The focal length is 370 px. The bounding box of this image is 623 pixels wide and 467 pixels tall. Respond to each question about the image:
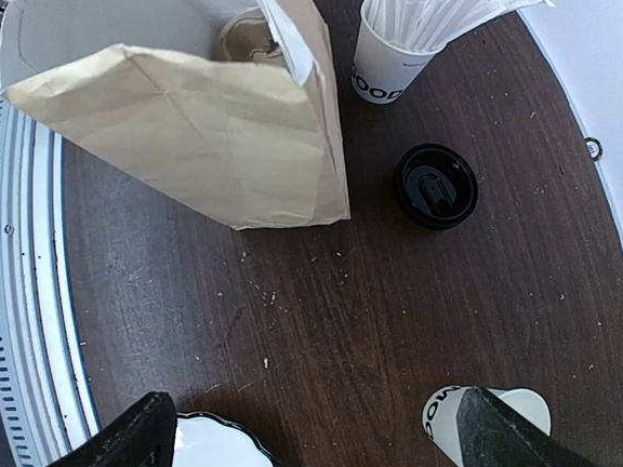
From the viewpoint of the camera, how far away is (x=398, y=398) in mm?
332

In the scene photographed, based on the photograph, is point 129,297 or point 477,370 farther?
point 477,370

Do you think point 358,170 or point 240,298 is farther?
point 358,170

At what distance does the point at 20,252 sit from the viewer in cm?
31.0

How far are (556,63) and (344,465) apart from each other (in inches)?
25.88

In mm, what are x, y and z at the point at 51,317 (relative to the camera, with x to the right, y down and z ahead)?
(-265, 88, 303)

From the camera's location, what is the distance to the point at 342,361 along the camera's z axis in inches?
13.14

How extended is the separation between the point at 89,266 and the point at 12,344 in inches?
5.21

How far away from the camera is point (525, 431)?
0.214ft

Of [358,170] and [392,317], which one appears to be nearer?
[392,317]

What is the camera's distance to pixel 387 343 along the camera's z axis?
343 mm

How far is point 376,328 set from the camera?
345 mm

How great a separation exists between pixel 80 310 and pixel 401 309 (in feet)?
1.053

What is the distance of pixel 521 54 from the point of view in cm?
46.0

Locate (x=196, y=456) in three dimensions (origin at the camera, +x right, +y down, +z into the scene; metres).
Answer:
(-0.105, 0.206, 0.284)

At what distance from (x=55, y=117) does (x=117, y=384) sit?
0.275m

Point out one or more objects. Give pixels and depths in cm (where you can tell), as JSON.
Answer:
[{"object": "bag", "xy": [176, 116]}, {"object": "table", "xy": [312, 440], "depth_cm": 31.4}]

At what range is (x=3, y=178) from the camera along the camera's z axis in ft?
1.056
